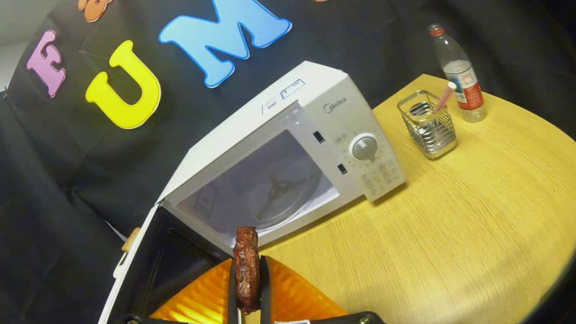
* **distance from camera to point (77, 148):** 72.4 cm
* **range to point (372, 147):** 32.7 cm
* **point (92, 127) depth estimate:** 71.3 cm
